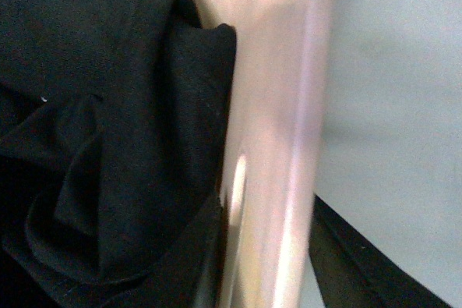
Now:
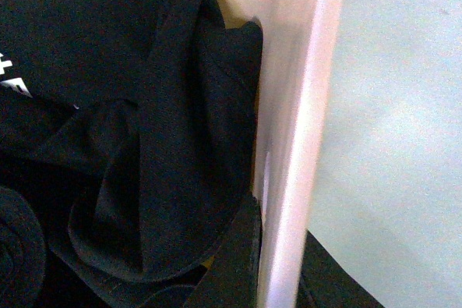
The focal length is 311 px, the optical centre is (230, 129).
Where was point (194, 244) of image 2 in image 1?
moved
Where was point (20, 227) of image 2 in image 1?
out of view
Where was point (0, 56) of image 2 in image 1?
out of view
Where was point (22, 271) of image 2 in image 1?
out of view
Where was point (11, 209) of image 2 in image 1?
out of view
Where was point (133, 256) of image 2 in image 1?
moved
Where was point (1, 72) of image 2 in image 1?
out of view
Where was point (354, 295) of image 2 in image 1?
on the gripper
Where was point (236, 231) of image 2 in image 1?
on the gripper
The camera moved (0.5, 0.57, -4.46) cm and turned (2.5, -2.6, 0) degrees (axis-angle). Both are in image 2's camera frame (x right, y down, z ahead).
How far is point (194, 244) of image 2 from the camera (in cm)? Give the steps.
Match in image 1: it moved, so can't triangulate
Depth by eye ≈ 11.4 cm
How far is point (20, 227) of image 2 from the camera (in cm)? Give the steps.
Match in image 1: out of view, so can't triangulate
Depth by eye ≈ 18.3 cm
